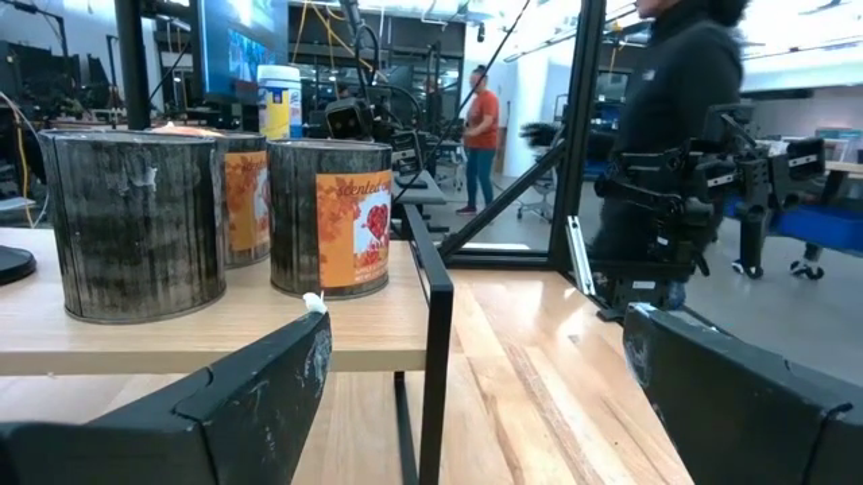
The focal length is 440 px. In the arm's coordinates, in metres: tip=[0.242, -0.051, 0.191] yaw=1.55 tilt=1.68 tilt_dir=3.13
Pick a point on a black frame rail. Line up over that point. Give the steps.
Black frame rail: pixel (433, 415)
Spot straight below the gripper: below the image
Gap right in the image ≈ -0.005 m
Gap up in the image ≈ 0.089 m
Image right, in the arm's axes = (cos(yaw), sin(yaw)) = (cos(1.55), sin(1.55)) = (0.021, 1.000)
Image up, in the arm's axes = (-sin(yaw), cos(yaw)) = (-1.000, 0.021)
Move = gap right × image right + gap up × image up = -0.005 × (0.021, 1.000) + 0.089 × (-1.000, 0.021) = (-0.089, -0.003) m
Target = tip + move = (0.242, -0.051) + (-0.089, -0.003) = (0.153, -0.054) m
Distance to move = √((-0.089)² + (-0.003)²) = 0.089 m
Lined up already (within 0.02 m)? 0.089 ≥ 0.02, so no
